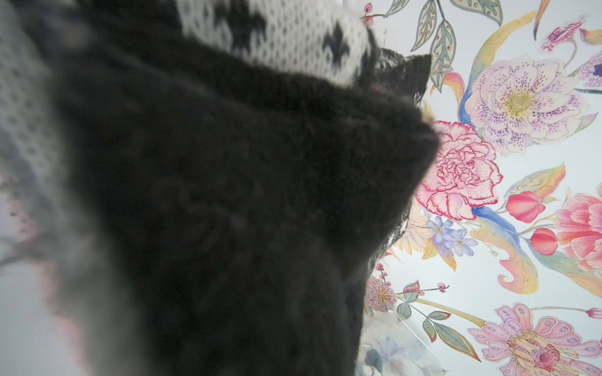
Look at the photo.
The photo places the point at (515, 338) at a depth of 382 mm.
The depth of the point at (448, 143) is 355 mm.
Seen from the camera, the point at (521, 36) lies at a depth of 275 mm.
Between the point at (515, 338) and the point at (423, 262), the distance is 167 mm.
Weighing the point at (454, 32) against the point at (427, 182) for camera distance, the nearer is the point at (454, 32).
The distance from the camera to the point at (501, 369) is 410 mm.
